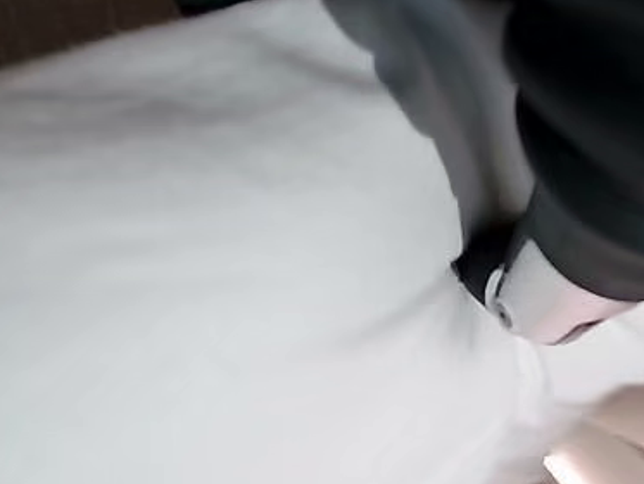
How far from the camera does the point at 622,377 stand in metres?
0.145

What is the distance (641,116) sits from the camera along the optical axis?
0.216 ft

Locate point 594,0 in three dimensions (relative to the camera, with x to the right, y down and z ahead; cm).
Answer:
(3.1, -2.7, 6.3)

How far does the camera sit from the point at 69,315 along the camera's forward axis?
0.333ft

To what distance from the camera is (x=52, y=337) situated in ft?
0.332

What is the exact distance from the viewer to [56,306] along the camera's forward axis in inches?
4.01

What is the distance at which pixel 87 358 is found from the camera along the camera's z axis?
3.96 inches

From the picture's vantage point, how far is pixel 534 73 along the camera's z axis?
0.077 m

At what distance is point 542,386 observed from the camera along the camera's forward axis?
14.1 centimetres

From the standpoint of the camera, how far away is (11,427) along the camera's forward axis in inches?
3.89
